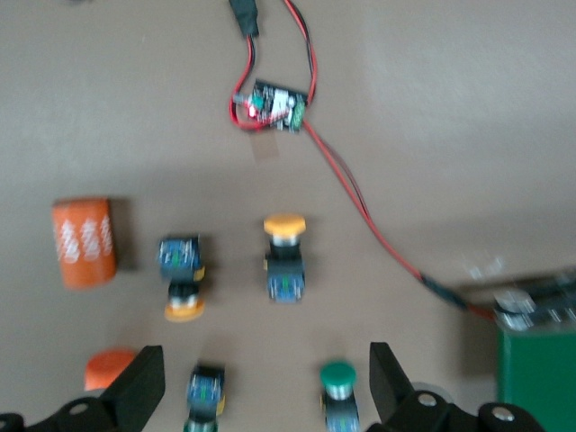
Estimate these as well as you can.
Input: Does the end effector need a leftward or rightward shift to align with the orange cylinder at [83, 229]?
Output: left
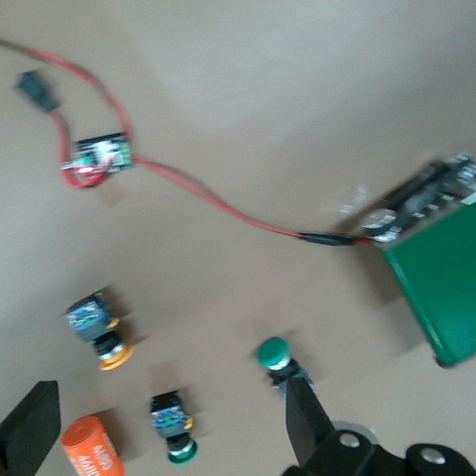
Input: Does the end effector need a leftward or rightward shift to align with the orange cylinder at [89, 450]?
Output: left
